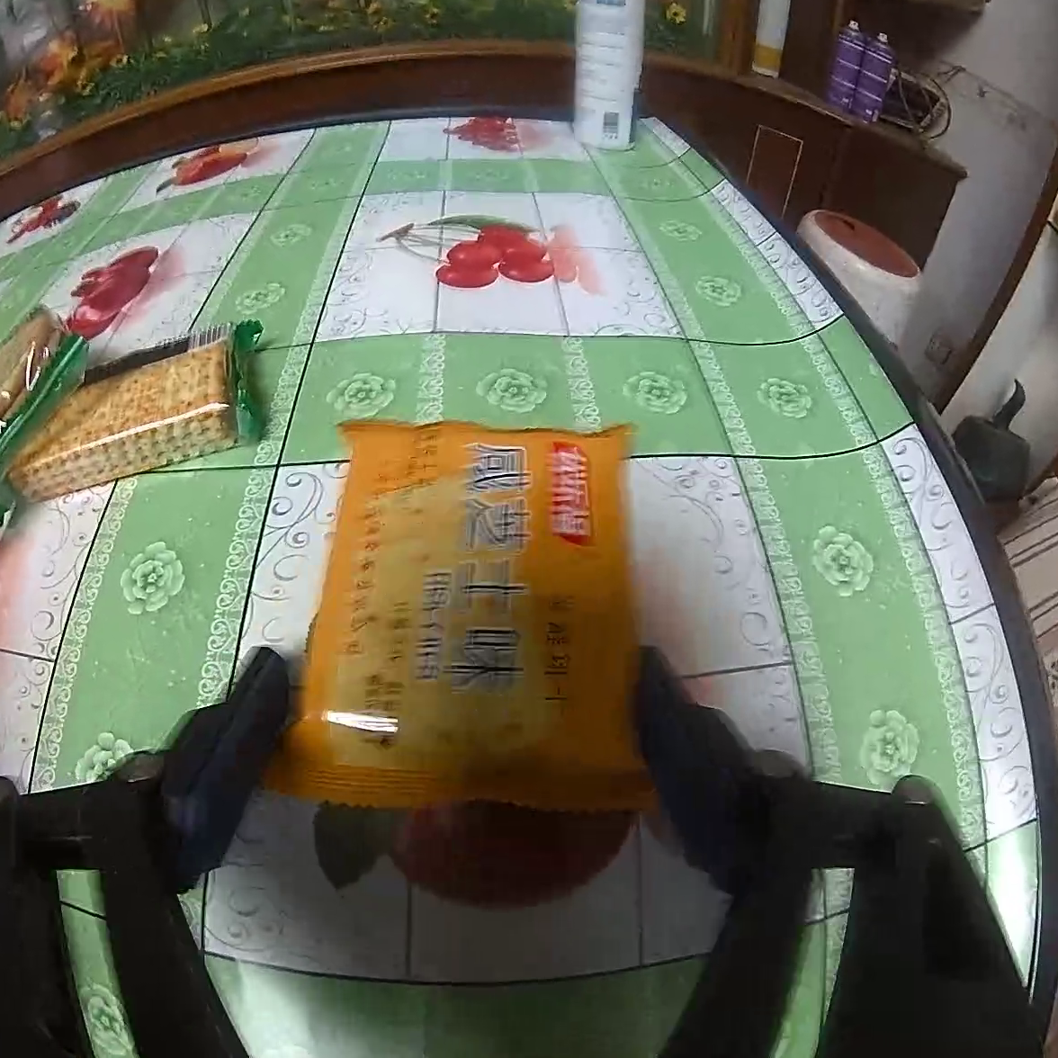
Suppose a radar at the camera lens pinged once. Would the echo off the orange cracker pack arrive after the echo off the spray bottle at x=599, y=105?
no
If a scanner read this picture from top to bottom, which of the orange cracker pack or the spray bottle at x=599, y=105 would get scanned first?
the spray bottle
